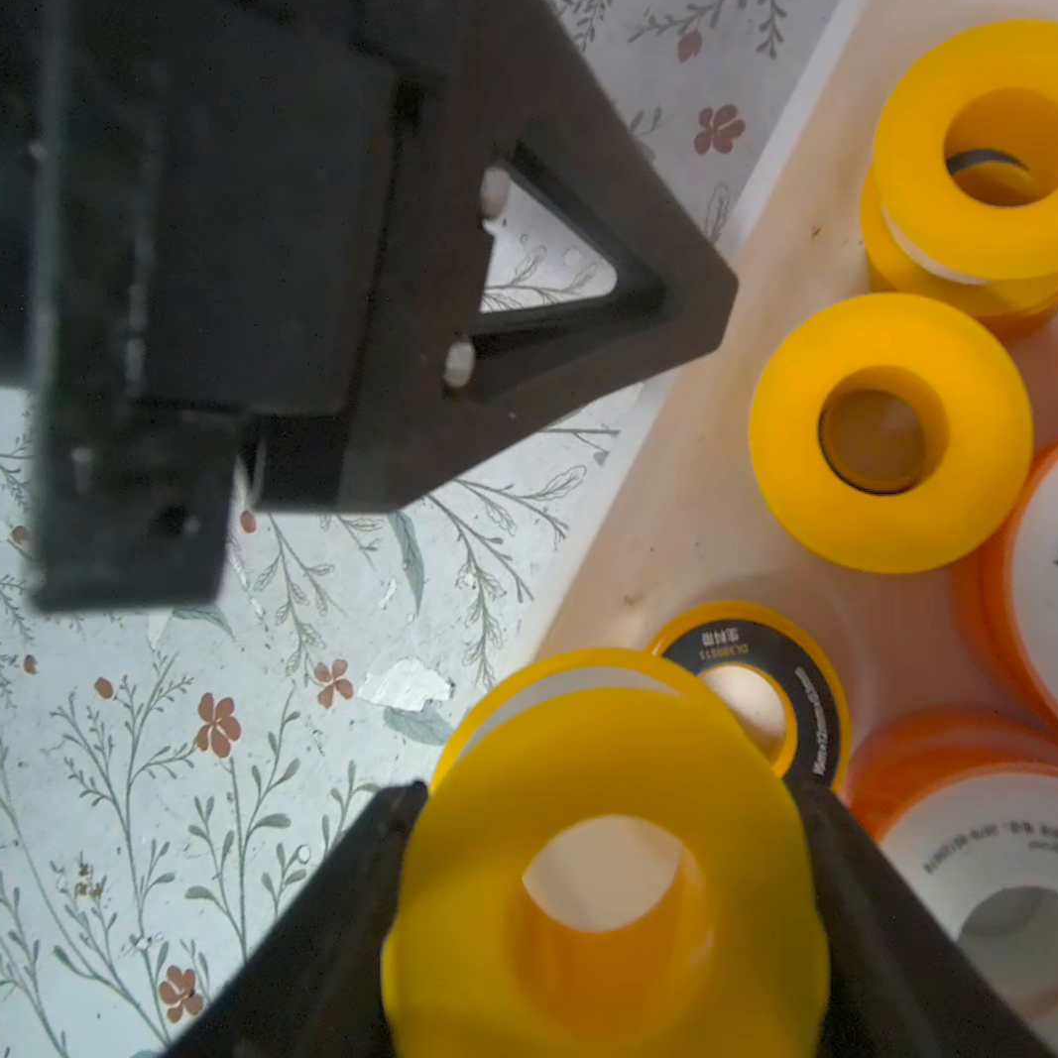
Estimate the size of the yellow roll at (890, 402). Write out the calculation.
Real size ≈ 5.8 cm
Opposite edges: (890, 293), (890, 572)
Apparent size = 572 - 293 = 279 px
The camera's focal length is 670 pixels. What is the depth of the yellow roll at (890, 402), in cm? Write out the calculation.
Distance = focal length * real size / apparent size = 670 * 5.8 / 279 = 13.9 cm
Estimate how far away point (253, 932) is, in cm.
21.5
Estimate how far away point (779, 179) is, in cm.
14.2
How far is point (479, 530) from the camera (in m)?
0.217
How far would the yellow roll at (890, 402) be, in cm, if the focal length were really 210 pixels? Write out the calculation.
Distance = focal length * real size / apparent size = 210 * 5.8 / 279 = 4.4 cm
